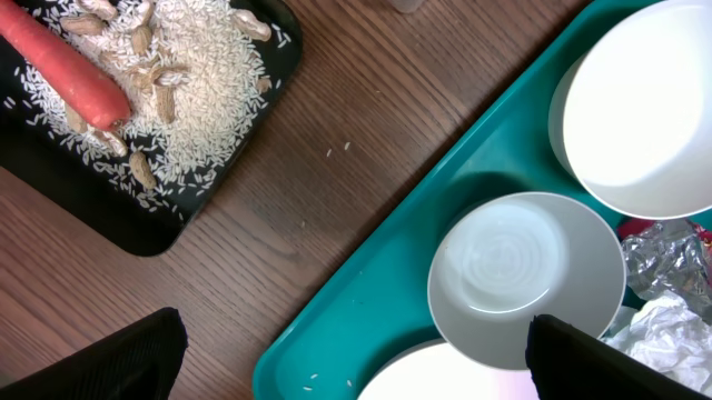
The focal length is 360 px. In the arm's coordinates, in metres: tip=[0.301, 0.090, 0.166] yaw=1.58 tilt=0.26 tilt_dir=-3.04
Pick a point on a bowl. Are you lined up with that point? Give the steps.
Bowl: at (527, 261)
Spot straight below the gripper: (362, 199)
Offset right in the picture ≈ 0.122 m
Offset up in the picture ≈ -0.042 m
Picture right, in the arm's axes = (cos(yaw), sin(yaw)) = (cos(1.58), sin(1.58)) = (-0.009, 1.000)
Picture up, in the arm's axes = (-sin(yaw), cos(yaw)) = (-1.000, -0.009)
Move = offset right × picture right + offset up × picture up = 0.122 × (-0.009, 1.000) + (-0.042) × (-1.000, -0.009) = (0.041, 0.122) m
Goal = tip + move = (0.301, 0.090) + (0.041, 0.122) = (0.342, 0.212) m
Length of the move = √(0.041² + 0.122²) = 0.129 m
Lined up (within 0.02 m)? 0.129 ≥ 0.02, so no
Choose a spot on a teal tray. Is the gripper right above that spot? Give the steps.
Teal tray: at (364, 320)
Spot straight below the gripper: (362, 199)
Offset right in the picture ≈ 0.003 m
Offset up in the picture ≈ -0.096 m
Picture right, in the arm's axes = (cos(yaw), sin(yaw)) = (cos(1.58), sin(1.58)) = (-0.009, 1.000)
Picture up, in the arm's axes = (-sin(yaw), cos(yaw)) = (-1.000, -0.009)
Move = offset right × picture right + offset up × picture up = 0.003 × (-0.009, 1.000) + (-0.096) × (-1.000, -0.009) = (0.096, 0.004) m
Goal = tip + move = (0.301, 0.090) + (0.096, 0.004) = (0.397, 0.094) m
Length of the move = √(0.096² + 0.004²) = 0.096 m
Lined up (within 0.02 m)? 0.096 ≥ 0.02, so no
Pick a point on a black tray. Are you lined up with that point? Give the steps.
Black tray: at (40, 161)
Spot straight below the gripper: (362, 199)
Offset right in the picture ≈ -0.234 m
Offset up in the picture ≈ 0.025 m
Picture right, in the arm's axes = (cos(yaw), sin(yaw)) = (cos(1.58), sin(1.58)) = (-0.009, 1.000)
Picture up, in the arm's axes = (-sin(yaw), cos(yaw)) = (-1.000, -0.009)
Move = offset right × picture right + offset up × picture up = -0.234 × (-0.009, 1.000) + 0.025 × (-1.000, -0.009) = (-0.023, -0.234) m
Goal = tip + move = (0.301, 0.090) + (-0.023, -0.234) = (0.278, -0.144) m
Length of the move = √((-0.023)² + (-0.234)²) = 0.235 m
Lined up (within 0.02 m)? 0.235 ≥ 0.02, so no
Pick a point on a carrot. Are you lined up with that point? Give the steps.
Carrot: at (85, 87)
Spot straight below the gripper: (362, 199)
Offset right in the picture ≈ -0.175 m
Offset up in the picture ≈ 0.076 m
Picture right, in the arm's axes = (cos(yaw), sin(yaw)) = (cos(1.58), sin(1.58)) = (-0.009, 1.000)
Picture up, in the arm's axes = (-sin(yaw), cos(yaw)) = (-1.000, -0.009)
Move = offset right × picture right + offset up × picture up = -0.175 × (-0.009, 1.000) + 0.076 × (-1.000, -0.009) = (-0.074, -0.176) m
Goal = tip + move = (0.301, 0.090) + (-0.074, -0.176) = (0.227, -0.086) m
Length of the move = √((-0.074)² + (-0.176)²) = 0.191 m
Lined up (within 0.02 m)? 0.191 ≥ 0.02, so no
